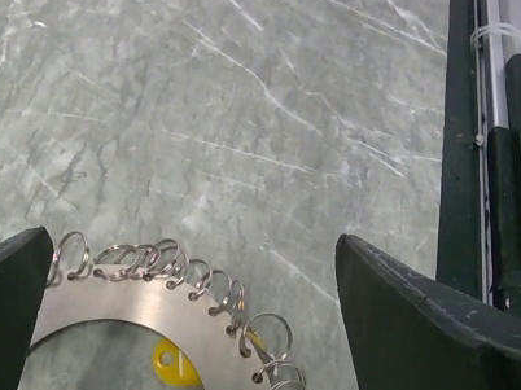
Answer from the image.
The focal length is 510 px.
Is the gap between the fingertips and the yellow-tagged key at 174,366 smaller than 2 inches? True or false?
false

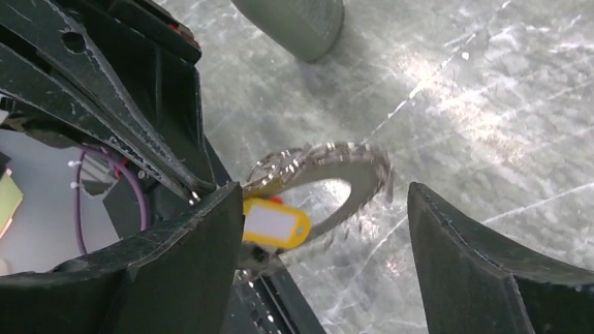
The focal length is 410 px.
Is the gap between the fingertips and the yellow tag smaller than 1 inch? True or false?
false

